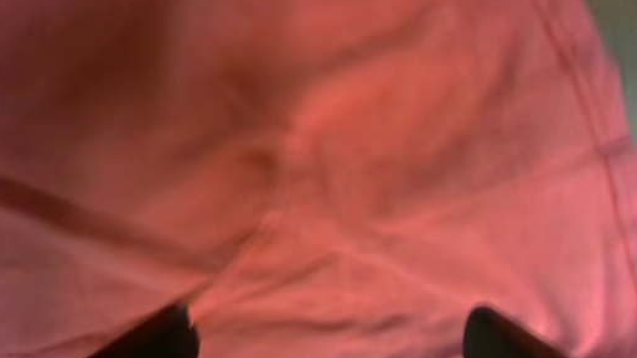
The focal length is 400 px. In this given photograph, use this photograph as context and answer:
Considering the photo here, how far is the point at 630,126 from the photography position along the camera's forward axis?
0.614 feet

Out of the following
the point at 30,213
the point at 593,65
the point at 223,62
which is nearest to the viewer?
the point at 593,65

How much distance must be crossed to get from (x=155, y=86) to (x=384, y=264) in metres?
0.18

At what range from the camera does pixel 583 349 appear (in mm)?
205

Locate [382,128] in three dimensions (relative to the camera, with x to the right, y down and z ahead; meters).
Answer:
(0.035, -0.028, 0.219)

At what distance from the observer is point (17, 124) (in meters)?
0.29

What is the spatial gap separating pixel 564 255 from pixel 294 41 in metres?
0.18

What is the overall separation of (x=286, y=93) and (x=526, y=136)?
0.426ft

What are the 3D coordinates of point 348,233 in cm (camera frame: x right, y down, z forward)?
(1.8, 3.2, 23.3)

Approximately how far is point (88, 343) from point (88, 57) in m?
0.21

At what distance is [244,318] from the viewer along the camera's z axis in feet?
0.86

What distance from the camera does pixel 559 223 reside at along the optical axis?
20.1 centimetres

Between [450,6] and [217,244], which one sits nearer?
[450,6]

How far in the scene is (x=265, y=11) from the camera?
22.8cm

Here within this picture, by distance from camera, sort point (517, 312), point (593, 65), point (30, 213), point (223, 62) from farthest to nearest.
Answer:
point (30, 213)
point (223, 62)
point (517, 312)
point (593, 65)

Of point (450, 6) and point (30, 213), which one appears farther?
point (30, 213)

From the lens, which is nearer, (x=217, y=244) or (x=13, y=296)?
(x=217, y=244)

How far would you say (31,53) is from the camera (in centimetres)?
28.2

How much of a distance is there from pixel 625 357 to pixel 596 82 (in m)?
0.14

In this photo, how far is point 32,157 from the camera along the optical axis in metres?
0.30

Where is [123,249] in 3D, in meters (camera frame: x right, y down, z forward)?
(-0.137, 0.050, 0.284)

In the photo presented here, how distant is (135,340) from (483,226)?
0.18m

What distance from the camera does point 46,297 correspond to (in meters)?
0.31
